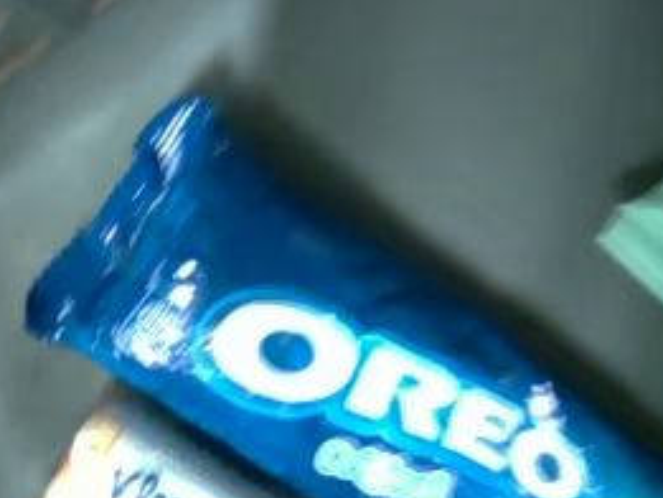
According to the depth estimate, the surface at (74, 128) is 0.18 m from the camera.
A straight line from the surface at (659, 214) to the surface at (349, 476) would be 0.09 m long.
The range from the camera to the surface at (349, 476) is 0.18 m.
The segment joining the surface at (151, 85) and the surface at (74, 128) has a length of 0.02 m.
